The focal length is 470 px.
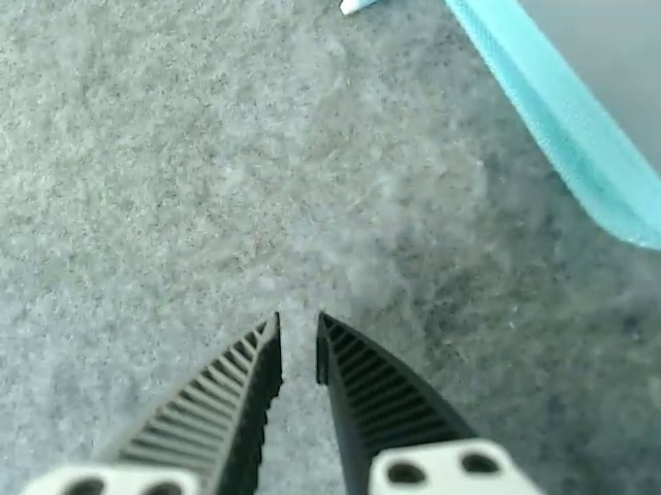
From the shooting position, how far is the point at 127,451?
80mm

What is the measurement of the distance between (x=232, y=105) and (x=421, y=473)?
0.147m

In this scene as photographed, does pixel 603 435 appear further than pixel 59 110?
No

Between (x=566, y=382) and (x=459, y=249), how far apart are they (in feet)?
0.151

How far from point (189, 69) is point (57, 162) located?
0.071 meters

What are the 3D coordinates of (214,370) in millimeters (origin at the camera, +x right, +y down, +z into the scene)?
(-25, 27, 101)

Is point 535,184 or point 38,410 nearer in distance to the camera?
point 535,184

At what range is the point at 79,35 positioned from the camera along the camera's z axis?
8.33 inches

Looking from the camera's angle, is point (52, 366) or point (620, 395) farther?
point (52, 366)

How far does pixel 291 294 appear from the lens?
6.10 inches

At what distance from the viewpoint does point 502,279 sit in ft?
0.445

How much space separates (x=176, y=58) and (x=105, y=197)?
2.49 inches

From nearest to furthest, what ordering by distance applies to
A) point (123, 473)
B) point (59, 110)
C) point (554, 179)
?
1. point (123, 473)
2. point (554, 179)
3. point (59, 110)

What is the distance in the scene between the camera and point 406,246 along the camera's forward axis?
14.6 cm

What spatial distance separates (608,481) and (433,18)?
14.7 centimetres

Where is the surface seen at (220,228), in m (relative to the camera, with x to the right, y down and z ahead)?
(-0.039, -0.007, 0.168)

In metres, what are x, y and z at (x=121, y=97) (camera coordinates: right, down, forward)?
(-0.086, -0.063, 0.196)

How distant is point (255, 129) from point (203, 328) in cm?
7.4

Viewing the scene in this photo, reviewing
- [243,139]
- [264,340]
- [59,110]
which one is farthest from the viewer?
[59,110]

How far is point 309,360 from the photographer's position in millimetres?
149

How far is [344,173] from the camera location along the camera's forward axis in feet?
0.514

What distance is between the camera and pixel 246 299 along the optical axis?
0.160 meters

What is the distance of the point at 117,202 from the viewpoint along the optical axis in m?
0.186
